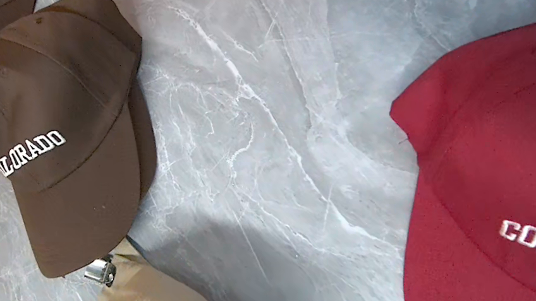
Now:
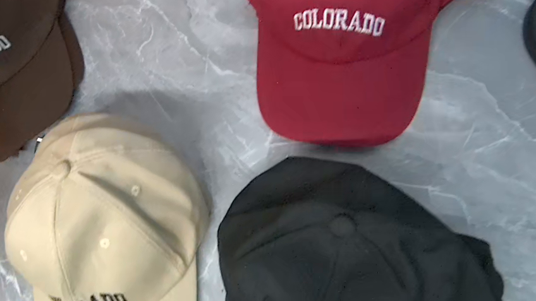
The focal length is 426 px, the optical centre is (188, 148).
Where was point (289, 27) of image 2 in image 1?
[487, 226]
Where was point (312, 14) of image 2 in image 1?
out of view
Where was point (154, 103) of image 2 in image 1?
[246, 246]
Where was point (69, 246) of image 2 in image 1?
out of view
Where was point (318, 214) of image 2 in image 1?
out of view
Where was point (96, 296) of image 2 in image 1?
out of view
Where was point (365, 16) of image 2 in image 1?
out of view
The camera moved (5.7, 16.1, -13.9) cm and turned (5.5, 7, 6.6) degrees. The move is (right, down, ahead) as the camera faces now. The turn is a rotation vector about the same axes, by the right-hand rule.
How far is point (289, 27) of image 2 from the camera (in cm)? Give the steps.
Match in image 1: (487, 226)
Lens distortion: small, but non-square pixels can throw off triangulation
Depth by eye ≈ 41.4 cm
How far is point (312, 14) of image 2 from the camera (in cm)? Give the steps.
Match in image 1: out of view, so can't triangulate
Depth by eye ≈ 38.8 cm
